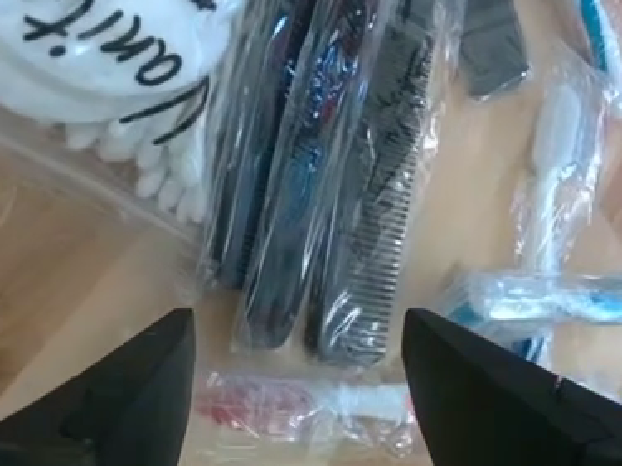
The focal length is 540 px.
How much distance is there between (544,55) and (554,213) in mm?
61

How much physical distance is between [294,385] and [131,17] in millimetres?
103

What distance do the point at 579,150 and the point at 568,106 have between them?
19 millimetres

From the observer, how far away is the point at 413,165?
17.6 cm

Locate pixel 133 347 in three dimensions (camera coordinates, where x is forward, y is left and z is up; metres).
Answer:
(0.081, 0.028, -0.018)

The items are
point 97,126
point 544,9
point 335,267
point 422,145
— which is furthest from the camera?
point 544,9

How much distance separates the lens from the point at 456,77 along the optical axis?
0.619ft

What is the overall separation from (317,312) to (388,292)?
0.029 meters

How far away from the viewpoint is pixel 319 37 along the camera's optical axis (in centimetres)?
14.7

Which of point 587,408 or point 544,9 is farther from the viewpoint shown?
point 544,9

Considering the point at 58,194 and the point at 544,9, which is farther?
the point at 544,9

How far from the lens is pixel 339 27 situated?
0.153 meters

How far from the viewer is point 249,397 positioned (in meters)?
0.143

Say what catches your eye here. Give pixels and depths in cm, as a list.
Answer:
- wrapped red-and-white toothbrush [304,407]: 15.3 cm
- wrapped dark combs [315,150]: 14.5 cm

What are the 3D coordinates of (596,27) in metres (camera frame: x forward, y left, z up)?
(0.232, -0.116, 0.085)

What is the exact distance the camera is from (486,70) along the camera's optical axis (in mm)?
197

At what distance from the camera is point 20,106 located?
0.091 meters

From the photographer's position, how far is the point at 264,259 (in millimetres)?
132
